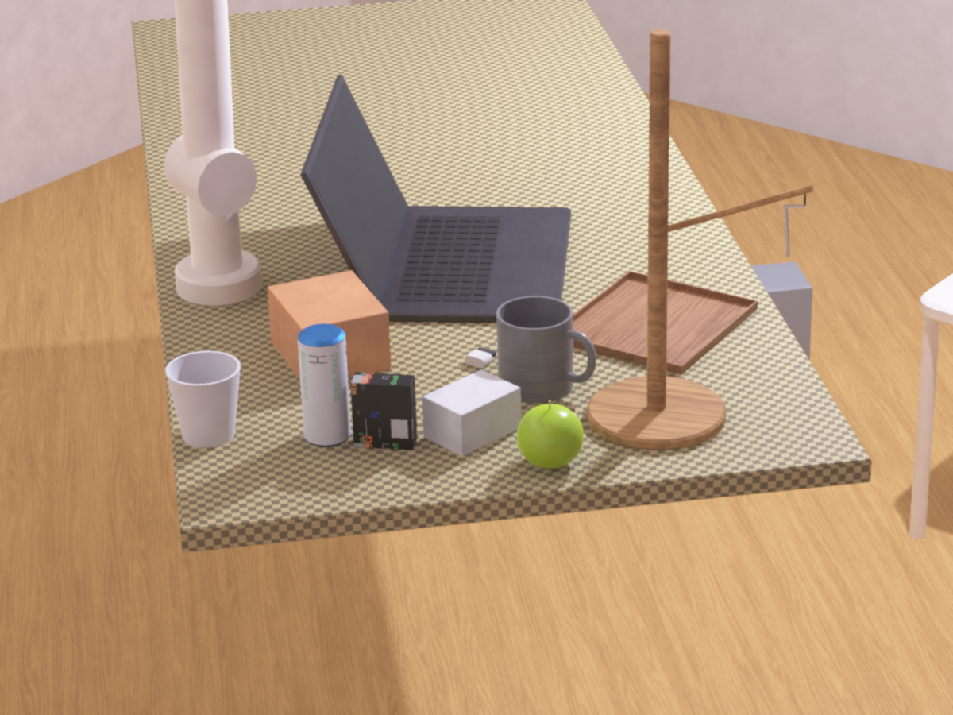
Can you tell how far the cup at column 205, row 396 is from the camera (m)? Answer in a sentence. That's 2.7 metres.
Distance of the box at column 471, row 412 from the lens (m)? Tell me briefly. Estimated at 2.7 metres.
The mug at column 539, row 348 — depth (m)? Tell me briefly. Approximately 2.8 metres.
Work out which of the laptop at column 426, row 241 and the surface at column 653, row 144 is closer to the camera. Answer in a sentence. It looks like the surface at column 653, row 144 is nearer.
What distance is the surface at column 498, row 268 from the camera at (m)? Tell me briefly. Roughly 3.1 metres.
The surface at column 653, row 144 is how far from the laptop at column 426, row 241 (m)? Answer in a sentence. My estimate is 0.6 metres.
